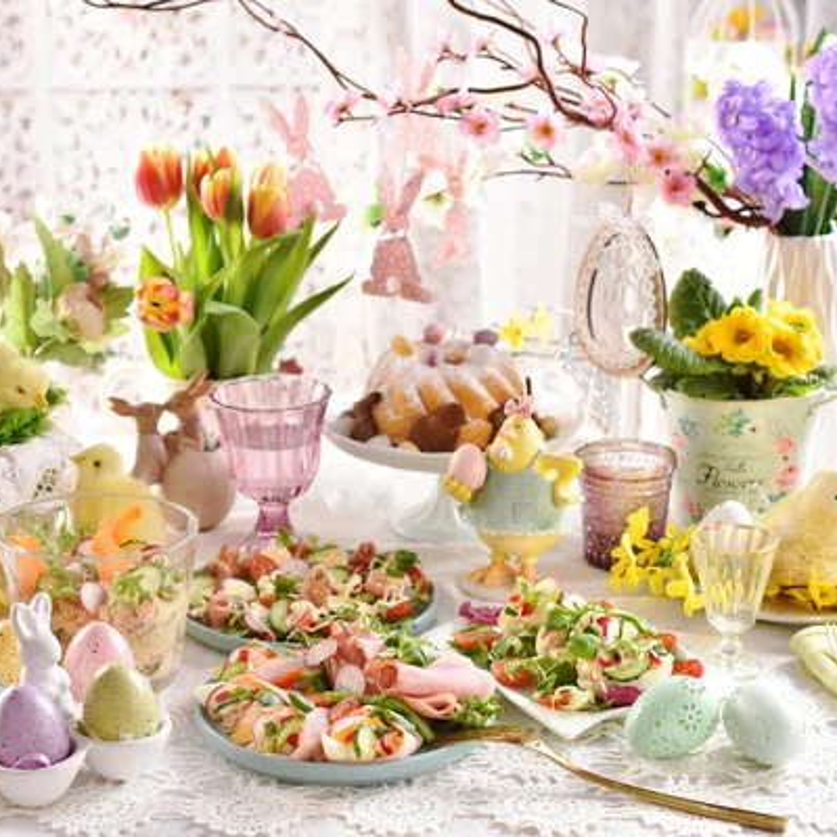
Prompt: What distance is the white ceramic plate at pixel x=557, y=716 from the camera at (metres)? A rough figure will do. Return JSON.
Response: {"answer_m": 1.5}

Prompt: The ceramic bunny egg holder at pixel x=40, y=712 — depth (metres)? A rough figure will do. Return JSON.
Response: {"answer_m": 1.5}

